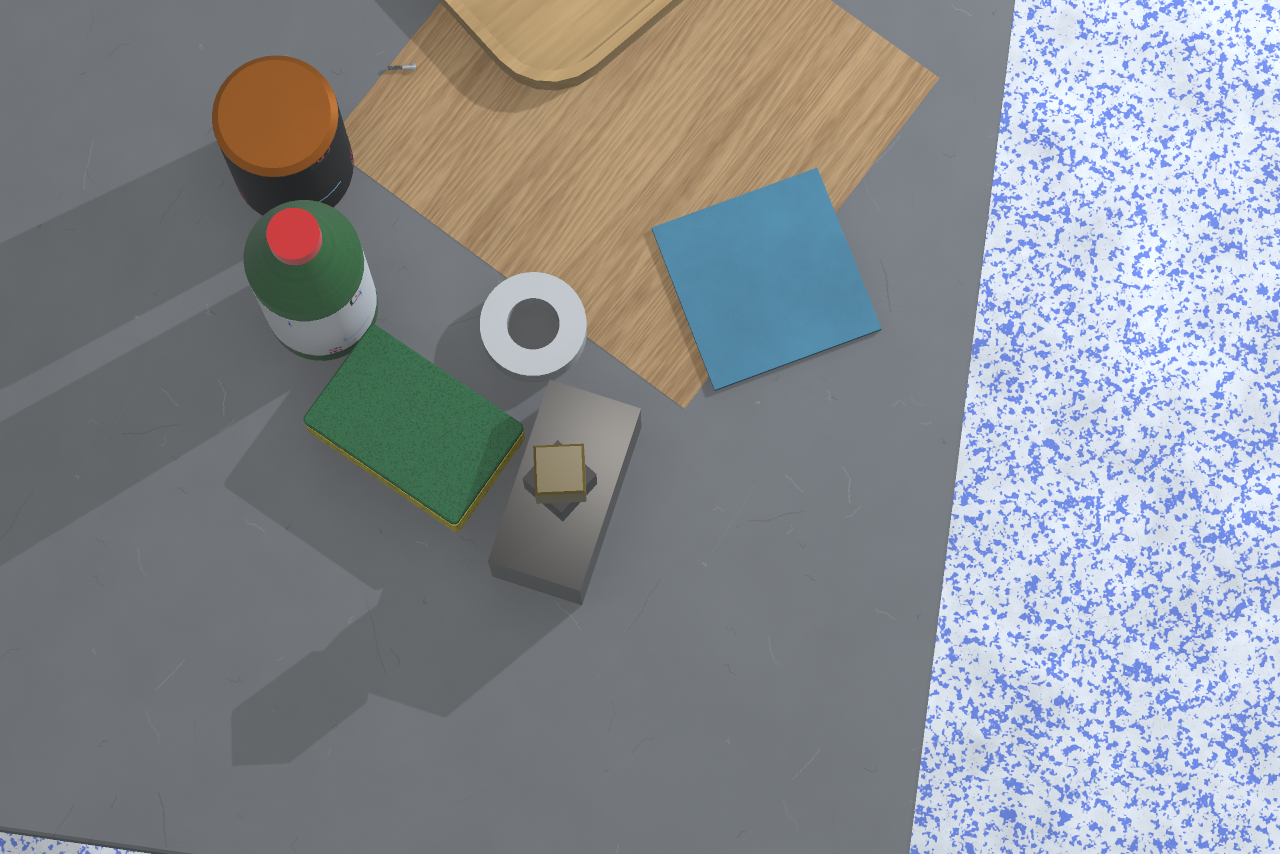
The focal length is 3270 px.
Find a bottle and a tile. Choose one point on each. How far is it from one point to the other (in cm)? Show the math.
Bottle: at (311, 279), depth: about 185.5 cm
Tile: at (766, 279), depth: about 199.4 cm
Offset across the image: about 26.4 cm
Depth offset = 199.4 - 185.5 = 13.9 cm
Straight-line distance = sqrt(offset across the image^2 + depth offset^2) = sqrt(26.4^2 + 13.9^2) = 29.8 cm
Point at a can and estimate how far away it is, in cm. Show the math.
Position in the image: (282, 134)
Edges: (223, 154), (341, 119)
Apparent size = sqrt((341 - 223)^2 + (154 - 119)^2) = 123 px
Physical size: about 7.1 cm
Depth = focal length * physical size / apparent size = 3270 * 7.1 / 123 = 188.8 cm
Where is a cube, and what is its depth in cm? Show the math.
Position in the image: (559, 473)
Edges: (558, 445), (561, 502)
Apparent size = sqrt((561 - 558)^2 + (502 - 445)^2) = 57 px
Physical size: about 3.3 cm
Depth = focal length * physical size / apparent size = 3270 * 3.3 / 57 = 189.3 cm
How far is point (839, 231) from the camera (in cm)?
200.0
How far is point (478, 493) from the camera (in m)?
1.94
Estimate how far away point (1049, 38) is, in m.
2.75
